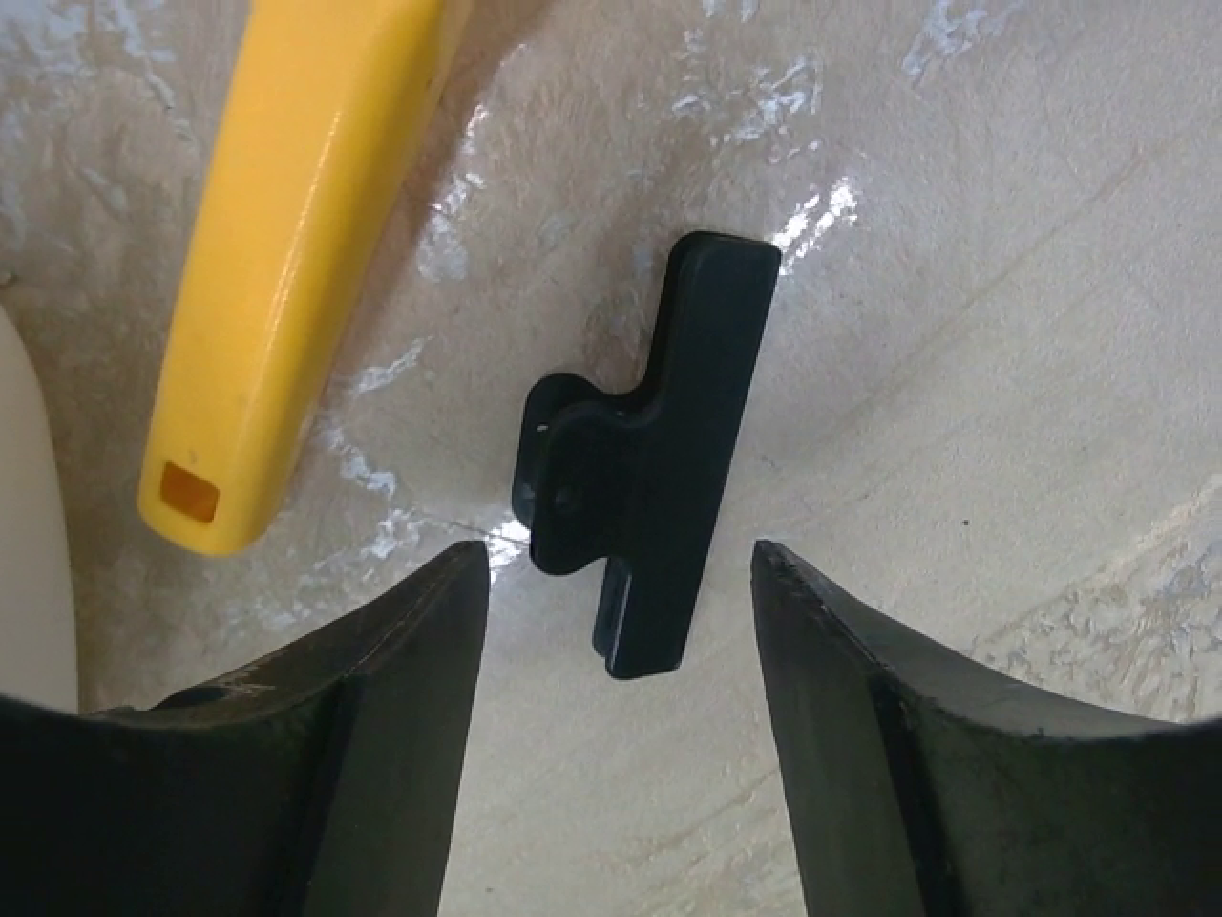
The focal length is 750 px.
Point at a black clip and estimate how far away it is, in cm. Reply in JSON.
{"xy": [621, 472], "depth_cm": 15.0}
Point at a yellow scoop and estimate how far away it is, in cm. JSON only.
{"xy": [337, 77], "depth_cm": 9.6}
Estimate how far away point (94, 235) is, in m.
0.14
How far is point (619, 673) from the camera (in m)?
0.17
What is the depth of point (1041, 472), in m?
0.17
